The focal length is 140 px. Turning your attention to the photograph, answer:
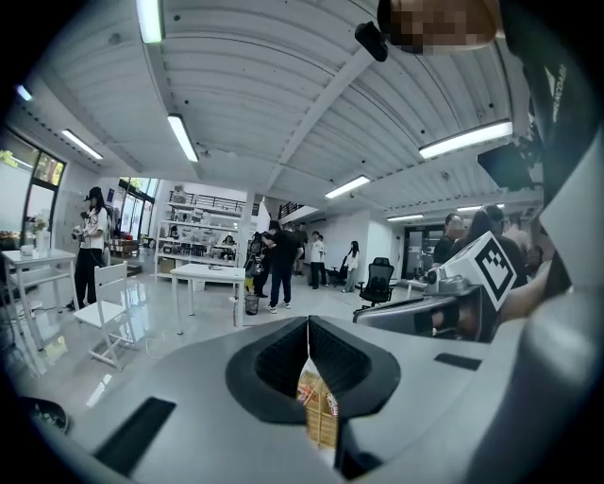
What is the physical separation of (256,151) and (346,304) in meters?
3.630

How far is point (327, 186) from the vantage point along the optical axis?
137.32 inches

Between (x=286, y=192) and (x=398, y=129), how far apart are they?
324.8cm

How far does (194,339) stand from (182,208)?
3019mm

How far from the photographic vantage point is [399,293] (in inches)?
155.41

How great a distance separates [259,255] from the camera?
8.907ft

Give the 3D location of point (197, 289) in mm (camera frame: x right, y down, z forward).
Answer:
(-2207, 912, 2452)

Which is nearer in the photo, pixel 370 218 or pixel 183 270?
pixel 183 270

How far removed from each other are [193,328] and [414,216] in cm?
518.0

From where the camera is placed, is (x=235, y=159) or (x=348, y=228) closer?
(x=235, y=159)

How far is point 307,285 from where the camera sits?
172.12 inches

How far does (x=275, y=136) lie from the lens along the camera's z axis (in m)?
1.928

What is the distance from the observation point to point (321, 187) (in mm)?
3585

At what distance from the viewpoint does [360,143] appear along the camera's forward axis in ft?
6.026

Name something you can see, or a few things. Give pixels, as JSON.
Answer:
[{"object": "container", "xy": [321, 426]}]

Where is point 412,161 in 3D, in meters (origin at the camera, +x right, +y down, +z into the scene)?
(1.872, -1.466, 1.914)

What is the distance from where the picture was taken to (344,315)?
7.923 ft
